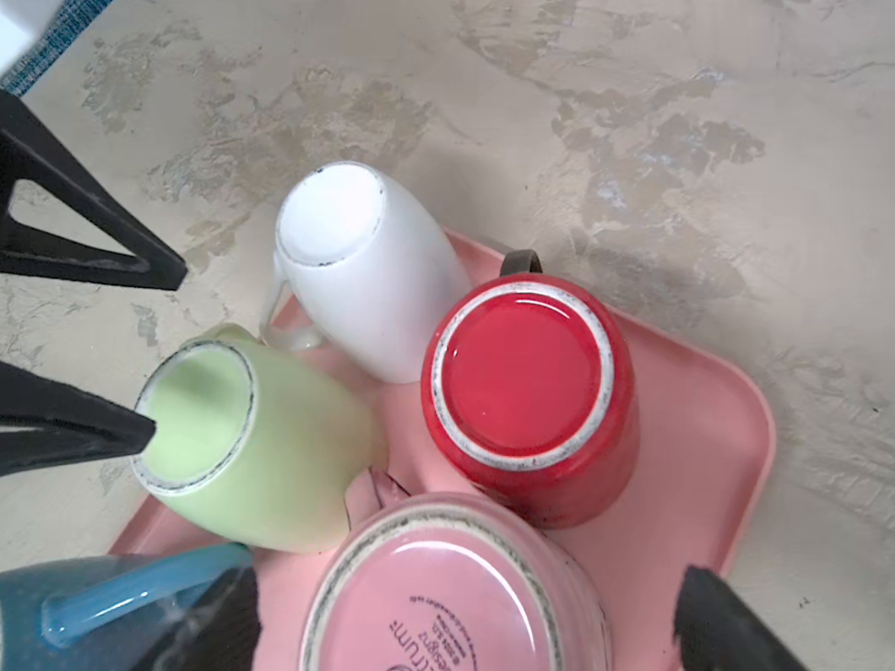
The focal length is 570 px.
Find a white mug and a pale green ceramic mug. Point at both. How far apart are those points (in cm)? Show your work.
White mug: at (367, 261), depth ≈ 24.1 cm
Pale green ceramic mug: at (266, 436), depth ≈ 22.1 cm
Difference in the image plane ≈ 7.4 cm
Depth difference = 24.1 − 22.1 = 2.0 cm
Straight-line distance = √(difference in the image plane² + depth difference²) = √(7.4² + 2.0²) = 7.7 cm
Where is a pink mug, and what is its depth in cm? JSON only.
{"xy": [457, 641], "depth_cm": 15.8}
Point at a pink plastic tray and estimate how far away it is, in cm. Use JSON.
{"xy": [671, 525], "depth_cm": 25.6}
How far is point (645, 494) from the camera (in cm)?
26.4
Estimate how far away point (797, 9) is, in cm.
36.6
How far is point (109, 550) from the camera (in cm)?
31.1
